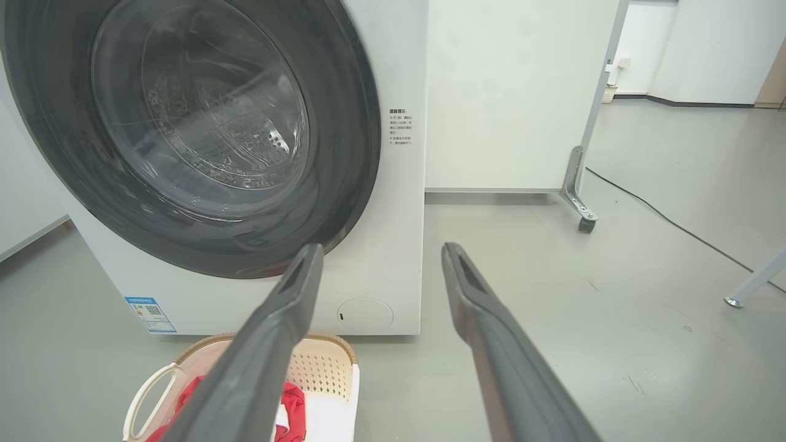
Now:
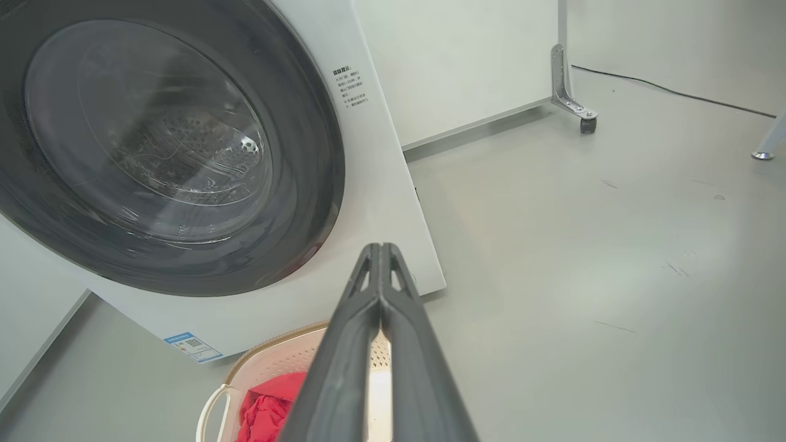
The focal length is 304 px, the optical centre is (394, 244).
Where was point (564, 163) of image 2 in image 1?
[557, 252]
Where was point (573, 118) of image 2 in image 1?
[574, 214]
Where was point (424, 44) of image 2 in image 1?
[465, 107]
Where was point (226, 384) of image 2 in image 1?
[176, 364]
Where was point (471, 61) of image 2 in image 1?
[502, 135]
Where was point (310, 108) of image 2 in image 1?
[357, 133]
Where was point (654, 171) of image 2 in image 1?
[635, 286]
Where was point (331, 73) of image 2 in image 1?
[388, 111]
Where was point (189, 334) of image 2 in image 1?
[153, 300]
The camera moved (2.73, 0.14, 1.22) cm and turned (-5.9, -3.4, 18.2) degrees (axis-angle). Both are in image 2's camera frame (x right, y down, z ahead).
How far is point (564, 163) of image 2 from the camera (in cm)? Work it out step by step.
Same point in image 1: (557, 252)
Lens distortion: small
Corrected for the turn = (557, 252) rotated by (5.9, 3.4, -18.2) degrees = (572, 164)
Parallax in x = 572 - 564 = 8 px, too small to triangulate
Depth: about 81.7 cm
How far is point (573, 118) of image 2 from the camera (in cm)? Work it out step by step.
Same point in image 1: (574, 214)
Lens distortion: small
Corrected for the turn = (574, 214) rotated by (5.9, 3.4, -18.2) degrees = (579, 119)
Parallax in x = 579 - 573 = 6 px, too small to triangulate
Depth: about 96.6 cm
